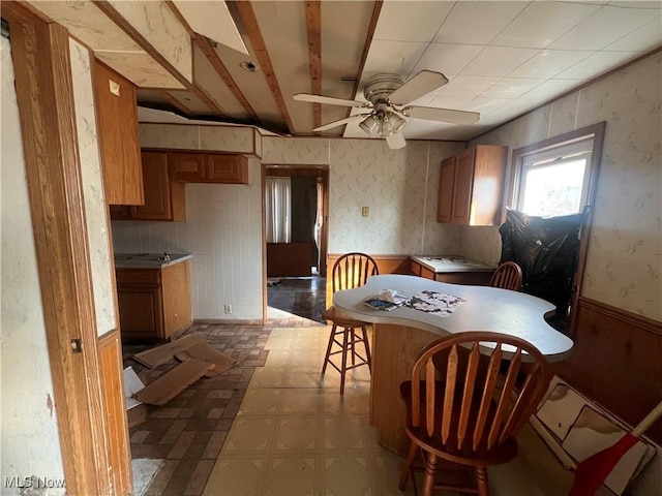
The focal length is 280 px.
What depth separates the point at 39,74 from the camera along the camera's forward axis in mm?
947

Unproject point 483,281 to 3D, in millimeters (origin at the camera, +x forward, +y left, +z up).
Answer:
(2902, -1608, -354)

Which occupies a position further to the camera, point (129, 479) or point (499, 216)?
point (499, 216)

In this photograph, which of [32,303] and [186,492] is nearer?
[32,303]

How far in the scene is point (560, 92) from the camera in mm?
2023

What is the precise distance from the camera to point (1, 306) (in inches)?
40.7

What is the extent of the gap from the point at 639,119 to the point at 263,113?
2844 millimetres

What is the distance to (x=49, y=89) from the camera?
3.12 ft

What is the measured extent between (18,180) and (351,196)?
2.98m

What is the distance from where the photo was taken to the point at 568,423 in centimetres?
169

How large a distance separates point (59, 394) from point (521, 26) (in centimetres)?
260

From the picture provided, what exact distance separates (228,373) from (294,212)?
4.24 m

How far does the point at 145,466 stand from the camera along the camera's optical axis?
1546 mm

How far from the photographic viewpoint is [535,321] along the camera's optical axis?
1.40m

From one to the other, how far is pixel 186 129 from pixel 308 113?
54.3 inches

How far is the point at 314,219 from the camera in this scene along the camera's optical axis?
6.29m

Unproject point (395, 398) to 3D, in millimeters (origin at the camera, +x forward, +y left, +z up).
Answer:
(1636, -384, -894)

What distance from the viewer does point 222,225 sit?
3377 mm

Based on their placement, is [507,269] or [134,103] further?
[507,269]

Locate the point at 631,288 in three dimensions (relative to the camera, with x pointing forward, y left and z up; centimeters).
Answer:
(156, -171, -23)

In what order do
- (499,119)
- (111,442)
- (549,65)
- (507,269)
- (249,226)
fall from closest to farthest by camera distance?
(111,442) < (549,65) < (507,269) < (499,119) < (249,226)

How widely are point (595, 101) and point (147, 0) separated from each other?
2.56 meters

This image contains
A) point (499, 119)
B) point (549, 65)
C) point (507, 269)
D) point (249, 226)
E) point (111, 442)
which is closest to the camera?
point (111, 442)
